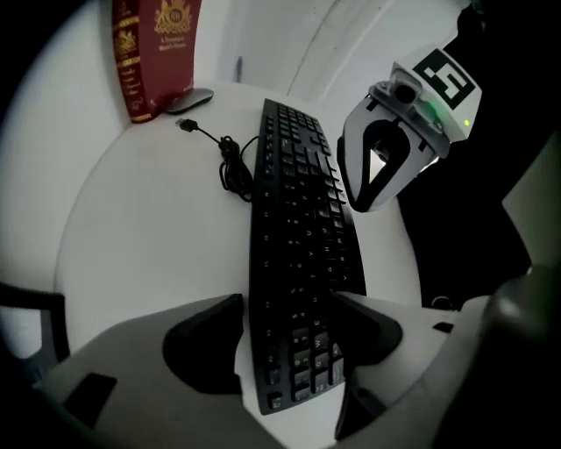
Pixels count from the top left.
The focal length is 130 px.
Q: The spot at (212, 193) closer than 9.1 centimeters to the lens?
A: No.
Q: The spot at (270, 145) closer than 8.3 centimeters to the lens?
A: No.
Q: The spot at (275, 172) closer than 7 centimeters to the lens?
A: No.
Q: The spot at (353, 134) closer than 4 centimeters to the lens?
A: No.
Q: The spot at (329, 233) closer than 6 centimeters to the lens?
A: No.
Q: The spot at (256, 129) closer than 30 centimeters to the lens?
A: Yes.
